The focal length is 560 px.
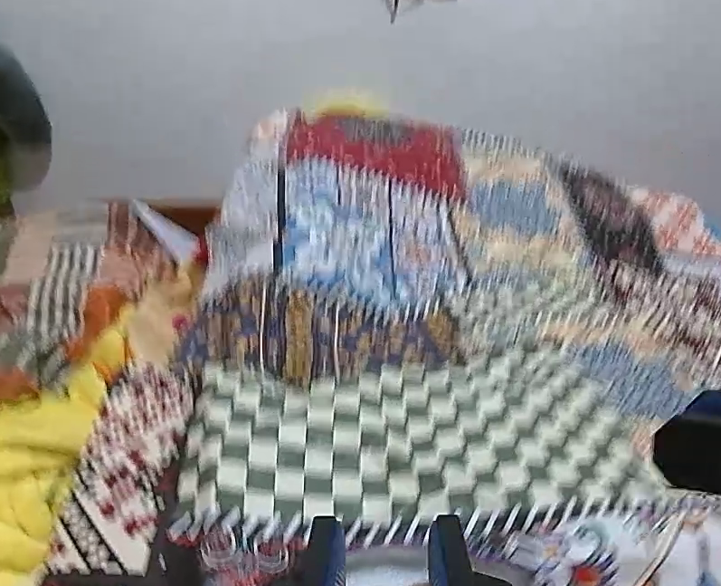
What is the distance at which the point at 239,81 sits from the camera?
4.547 feet

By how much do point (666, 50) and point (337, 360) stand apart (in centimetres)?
143.0

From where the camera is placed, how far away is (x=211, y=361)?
0.455m

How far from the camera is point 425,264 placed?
613 mm

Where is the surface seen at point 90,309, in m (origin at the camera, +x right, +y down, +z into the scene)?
(-0.406, 0.011, 0.772)

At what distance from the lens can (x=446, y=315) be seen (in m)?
0.530

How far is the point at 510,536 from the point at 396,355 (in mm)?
232

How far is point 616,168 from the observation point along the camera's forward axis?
4.941 ft

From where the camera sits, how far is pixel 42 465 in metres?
0.320

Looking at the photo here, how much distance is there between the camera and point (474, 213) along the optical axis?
0.696 m

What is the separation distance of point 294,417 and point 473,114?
1.317m

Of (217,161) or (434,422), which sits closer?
(434,422)

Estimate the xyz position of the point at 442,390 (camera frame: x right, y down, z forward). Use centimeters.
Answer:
(5.1, 6.0, 33.8)

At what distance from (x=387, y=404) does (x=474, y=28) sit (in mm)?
1280

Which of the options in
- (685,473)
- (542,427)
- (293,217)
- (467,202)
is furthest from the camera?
(467,202)

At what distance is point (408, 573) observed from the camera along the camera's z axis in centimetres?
21.8

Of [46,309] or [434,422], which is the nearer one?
[434,422]

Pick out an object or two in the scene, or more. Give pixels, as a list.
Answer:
- patchwork quilt [435, 355]
